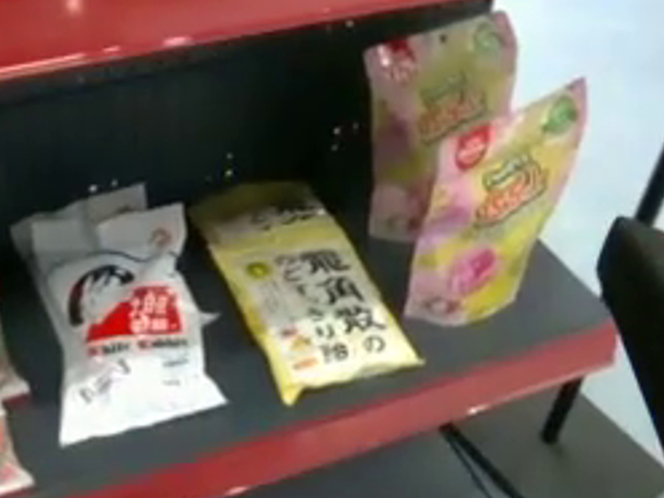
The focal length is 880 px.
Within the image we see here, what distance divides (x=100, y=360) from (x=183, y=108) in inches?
10.79

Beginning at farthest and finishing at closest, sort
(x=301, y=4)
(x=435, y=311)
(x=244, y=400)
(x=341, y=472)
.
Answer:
(x=341, y=472)
(x=435, y=311)
(x=244, y=400)
(x=301, y=4)

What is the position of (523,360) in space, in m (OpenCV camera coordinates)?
(0.182, 0.109, 0.891)

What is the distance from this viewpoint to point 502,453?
1.516 m

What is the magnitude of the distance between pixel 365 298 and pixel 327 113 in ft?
0.703

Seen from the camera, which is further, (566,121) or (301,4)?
(566,121)

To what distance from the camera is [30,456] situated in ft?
2.278

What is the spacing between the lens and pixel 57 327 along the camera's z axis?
2.464ft

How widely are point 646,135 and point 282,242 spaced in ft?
5.368

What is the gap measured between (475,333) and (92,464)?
39.6 centimetres

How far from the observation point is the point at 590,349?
0.939 m

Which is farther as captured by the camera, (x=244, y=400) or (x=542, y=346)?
(x=542, y=346)

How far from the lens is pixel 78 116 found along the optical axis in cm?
82.1

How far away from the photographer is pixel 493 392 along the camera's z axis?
89.2 centimetres

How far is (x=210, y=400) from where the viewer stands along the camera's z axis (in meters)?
0.759

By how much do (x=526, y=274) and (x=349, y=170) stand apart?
222mm

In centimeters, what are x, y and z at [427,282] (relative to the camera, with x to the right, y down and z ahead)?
(8.8, 3.3, 85.8)

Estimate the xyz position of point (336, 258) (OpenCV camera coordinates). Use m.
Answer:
(0.003, 0.011, 0.915)

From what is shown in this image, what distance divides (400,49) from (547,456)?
0.919 metres

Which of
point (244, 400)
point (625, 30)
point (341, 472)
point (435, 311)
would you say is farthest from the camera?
point (625, 30)

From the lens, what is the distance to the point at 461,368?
862mm

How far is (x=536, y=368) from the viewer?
2.980ft

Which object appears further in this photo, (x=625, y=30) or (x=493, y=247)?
(x=625, y=30)
